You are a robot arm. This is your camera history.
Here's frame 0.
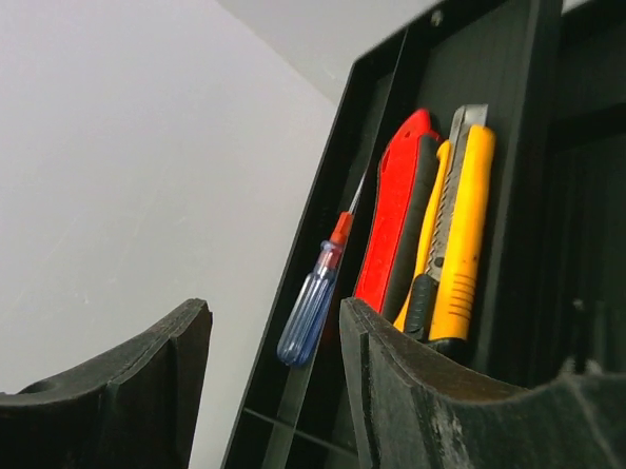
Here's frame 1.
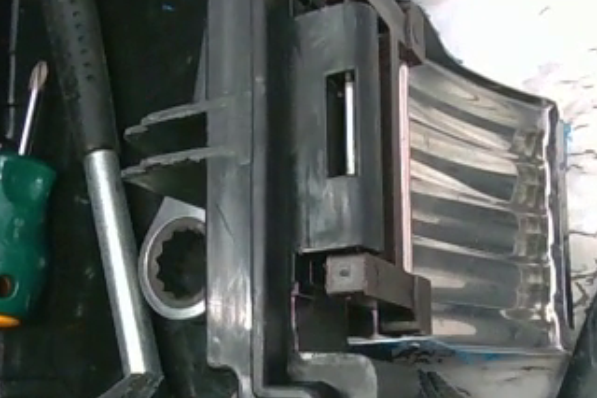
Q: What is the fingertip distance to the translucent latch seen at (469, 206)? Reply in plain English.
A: Straight-line range from the fingertips to the translucent latch seen at (469, 206): 0.056m.
